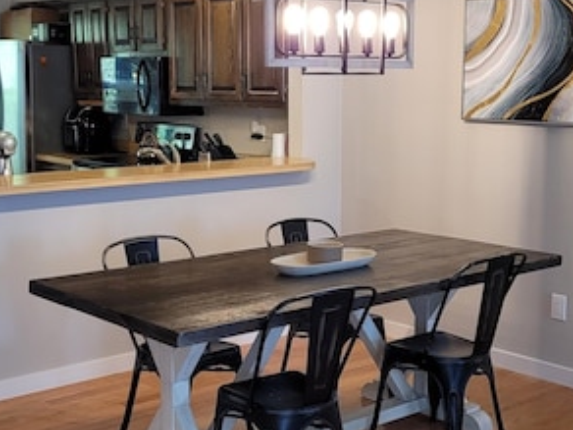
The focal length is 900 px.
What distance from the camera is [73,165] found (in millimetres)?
6849

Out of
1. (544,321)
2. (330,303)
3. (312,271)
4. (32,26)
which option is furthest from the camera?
(32,26)

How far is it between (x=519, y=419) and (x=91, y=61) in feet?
15.0

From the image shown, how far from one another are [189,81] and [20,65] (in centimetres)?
183

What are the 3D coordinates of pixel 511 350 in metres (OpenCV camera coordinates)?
(1.18, 0.71, 4.78)

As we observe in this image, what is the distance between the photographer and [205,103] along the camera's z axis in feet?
20.1

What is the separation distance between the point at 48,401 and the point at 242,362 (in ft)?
3.71

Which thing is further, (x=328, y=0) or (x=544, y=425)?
(x=544, y=425)

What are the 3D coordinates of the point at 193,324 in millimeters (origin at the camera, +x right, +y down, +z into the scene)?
(-288, 339, 2774)

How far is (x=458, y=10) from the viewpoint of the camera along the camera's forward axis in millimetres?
4823

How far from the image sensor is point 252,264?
371 cm

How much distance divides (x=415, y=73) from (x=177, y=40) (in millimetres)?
1908

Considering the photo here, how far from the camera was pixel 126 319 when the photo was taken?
287 cm

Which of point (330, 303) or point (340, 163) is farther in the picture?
point (340, 163)

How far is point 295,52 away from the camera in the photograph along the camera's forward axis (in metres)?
3.31

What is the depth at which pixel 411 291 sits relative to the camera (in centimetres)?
331

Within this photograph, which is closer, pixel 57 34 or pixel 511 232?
pixel 511 232

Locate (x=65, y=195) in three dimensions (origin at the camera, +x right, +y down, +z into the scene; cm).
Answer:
(-108, -10, 441)

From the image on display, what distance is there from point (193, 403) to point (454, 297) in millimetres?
1620

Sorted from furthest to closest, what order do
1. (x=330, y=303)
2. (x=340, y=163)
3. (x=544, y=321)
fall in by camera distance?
(x=340, y=163) → (x=544, y=321) → (x=330, y=303)

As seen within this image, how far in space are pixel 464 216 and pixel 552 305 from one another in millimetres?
672

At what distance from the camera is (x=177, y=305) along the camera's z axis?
3009 millimetres

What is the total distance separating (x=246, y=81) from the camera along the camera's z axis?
570 cm
